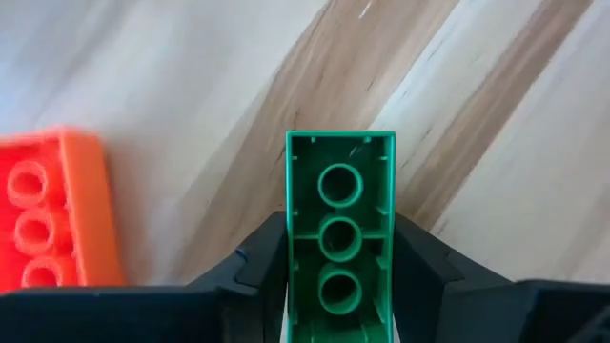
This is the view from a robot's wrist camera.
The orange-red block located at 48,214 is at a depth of 10 cm.
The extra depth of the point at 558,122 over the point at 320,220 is 3 cm.
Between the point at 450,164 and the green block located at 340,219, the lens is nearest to the green block located at 340,219.
